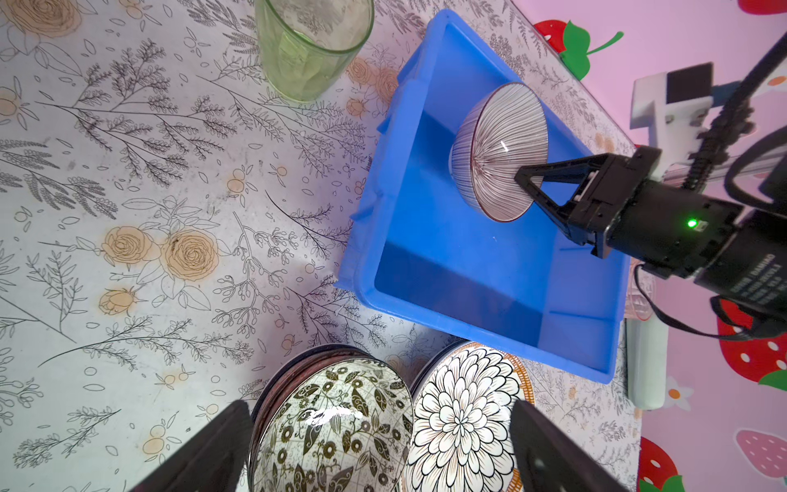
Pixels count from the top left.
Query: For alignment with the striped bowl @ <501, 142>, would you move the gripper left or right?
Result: right
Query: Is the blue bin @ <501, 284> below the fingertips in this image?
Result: no
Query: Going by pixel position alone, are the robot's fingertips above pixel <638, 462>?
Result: yes
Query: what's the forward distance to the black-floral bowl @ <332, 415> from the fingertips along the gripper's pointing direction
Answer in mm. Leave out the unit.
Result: 95
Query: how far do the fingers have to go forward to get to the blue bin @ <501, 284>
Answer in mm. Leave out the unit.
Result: 267
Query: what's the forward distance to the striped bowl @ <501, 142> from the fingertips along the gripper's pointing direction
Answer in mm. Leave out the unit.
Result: 245
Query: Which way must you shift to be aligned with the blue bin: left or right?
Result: right
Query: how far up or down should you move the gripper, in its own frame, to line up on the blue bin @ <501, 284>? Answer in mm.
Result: down 116
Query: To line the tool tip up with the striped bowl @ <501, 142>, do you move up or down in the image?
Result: up
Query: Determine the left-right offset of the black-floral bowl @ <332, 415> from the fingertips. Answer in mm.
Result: left 41
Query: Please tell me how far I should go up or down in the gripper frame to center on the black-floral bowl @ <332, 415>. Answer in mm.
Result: down 132
